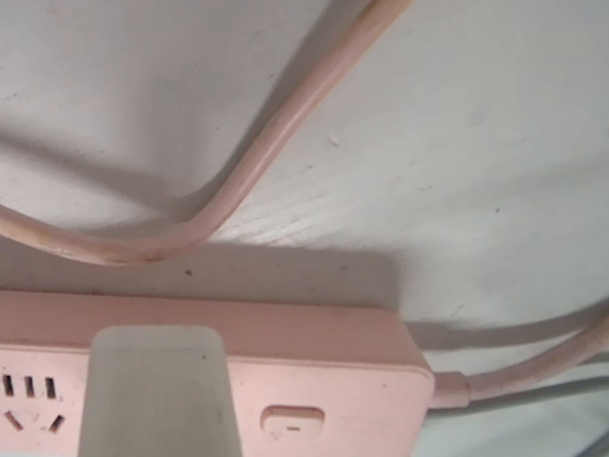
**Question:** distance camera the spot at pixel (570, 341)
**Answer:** About 19.3 cm

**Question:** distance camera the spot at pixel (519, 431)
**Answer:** About 21.2 cm

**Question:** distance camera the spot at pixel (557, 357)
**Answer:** About 19.6 cm

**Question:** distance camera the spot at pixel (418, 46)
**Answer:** About 13.7 cm

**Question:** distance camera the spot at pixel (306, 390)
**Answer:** About 14.8 cm

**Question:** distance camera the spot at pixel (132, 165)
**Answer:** About 13.5 cm

